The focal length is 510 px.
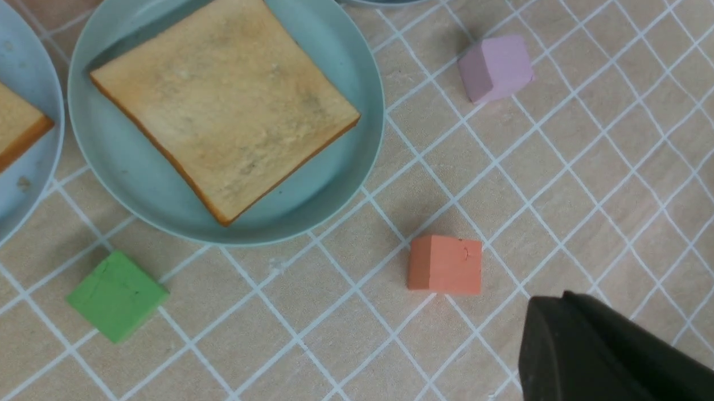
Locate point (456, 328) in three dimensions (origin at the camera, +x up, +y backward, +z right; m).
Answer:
(-0.087, -0.348, 0.067)

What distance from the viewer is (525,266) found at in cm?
37.2

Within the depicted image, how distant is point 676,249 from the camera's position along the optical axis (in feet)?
1.351

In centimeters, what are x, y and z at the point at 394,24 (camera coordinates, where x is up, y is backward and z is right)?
(12.9, -38.0, 2.7)

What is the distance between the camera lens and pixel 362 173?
331 millimetres

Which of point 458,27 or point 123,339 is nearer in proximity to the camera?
point 123,339

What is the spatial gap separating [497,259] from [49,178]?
0.284 metres

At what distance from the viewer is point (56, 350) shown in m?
0.282

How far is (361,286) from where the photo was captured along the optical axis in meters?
0.335

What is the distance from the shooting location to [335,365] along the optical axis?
321 millimetres

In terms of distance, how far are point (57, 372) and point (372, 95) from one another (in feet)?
0.815

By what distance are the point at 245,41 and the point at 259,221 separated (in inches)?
4.48

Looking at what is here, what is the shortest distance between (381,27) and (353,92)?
0.197ft

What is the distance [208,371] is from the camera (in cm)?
30.1

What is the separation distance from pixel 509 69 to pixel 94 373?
12.68 inches

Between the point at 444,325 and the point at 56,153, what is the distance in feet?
0.841

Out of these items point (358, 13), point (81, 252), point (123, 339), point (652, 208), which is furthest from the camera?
point (652, 208)

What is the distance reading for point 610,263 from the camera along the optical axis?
392mm

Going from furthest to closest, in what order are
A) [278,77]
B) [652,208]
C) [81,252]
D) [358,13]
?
1. [652,208]
2. [358,13]
3. [278,77]
4. [81,252]

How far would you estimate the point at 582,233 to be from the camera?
0.390 metres

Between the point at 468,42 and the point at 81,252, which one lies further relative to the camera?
the point at 468,42

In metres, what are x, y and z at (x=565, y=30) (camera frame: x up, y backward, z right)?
(0.139, -0.422, 0.170)
